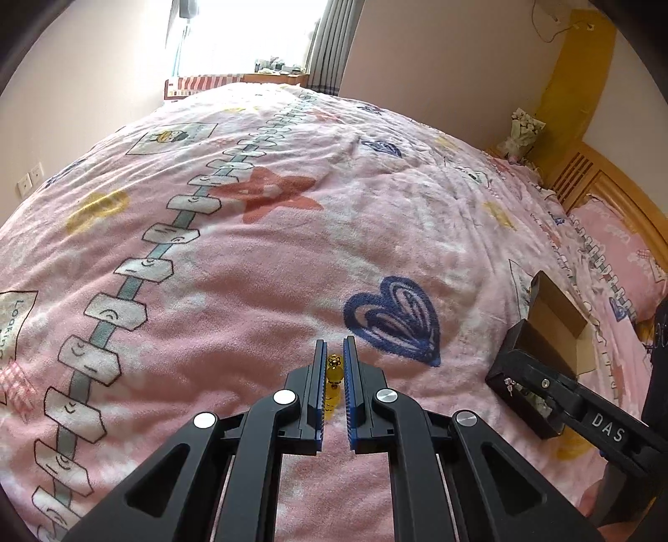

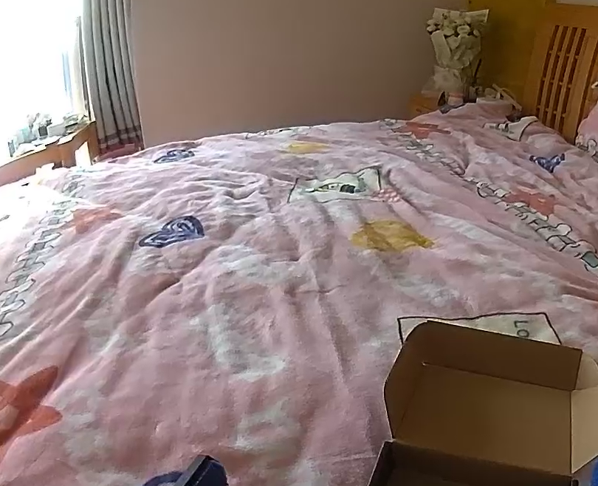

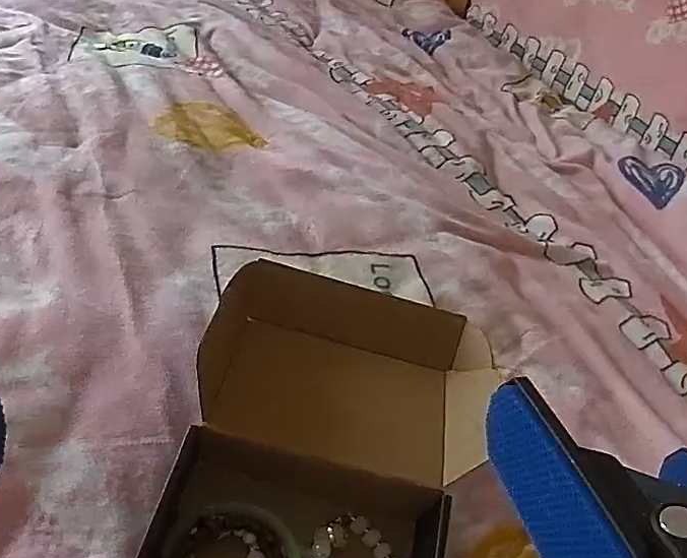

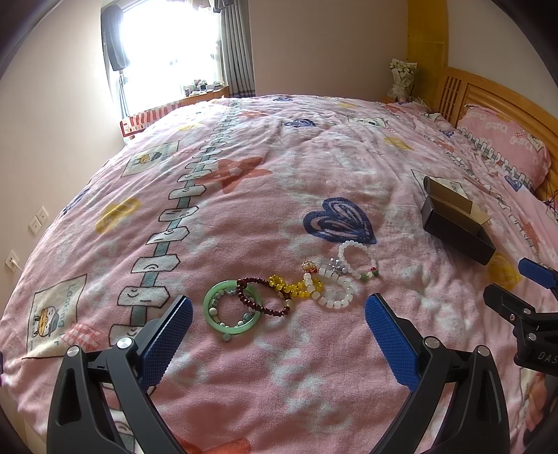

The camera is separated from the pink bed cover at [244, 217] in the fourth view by 35.5 cm.
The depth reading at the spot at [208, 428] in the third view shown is 32.8 cm.
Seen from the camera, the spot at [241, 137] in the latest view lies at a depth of 62.4 cm.
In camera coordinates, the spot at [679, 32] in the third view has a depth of 89.9 cm.
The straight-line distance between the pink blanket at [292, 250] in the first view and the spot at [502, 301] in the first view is 31.8 cm.
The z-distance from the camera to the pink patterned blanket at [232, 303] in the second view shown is 56.0 cm.
